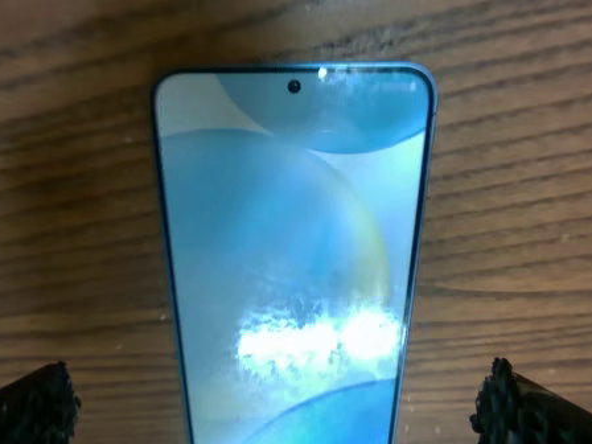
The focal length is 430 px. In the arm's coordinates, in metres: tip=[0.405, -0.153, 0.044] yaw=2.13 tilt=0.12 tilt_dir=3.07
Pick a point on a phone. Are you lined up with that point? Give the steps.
Phone: pixel (294, 140)
Going straight down, the gripper lands at: (273, 301)
Error right in the picture ~ 0.006 m
Error up in the picture ~ 0.049 m
Picture right, in the arm's axes = (cos(yaw), sin(yaw)) = (cos(2.13), sin(2.13)) = (-0.531, 0.848)
Picture up, in the arm's axes = (-sin(yaw), cos(yaw)) = (-0.848, -0.531)
Move = error right * picture right + error up * picture up = 0.006 * (-0.531, 0.848) + 0.049 * (-0.848, -0.531) = (-0.045, -0.021) m
New position = tip + move = (0.405, -0.153) + (-0.045, -0.021) = (0.360, -0.174) m
Length of the move = sqrt((-0.045)**2 + (-0.021)**2) = 0.050 m
Lined up (within 0.02 m)? 0.050 >= 0.02, so no
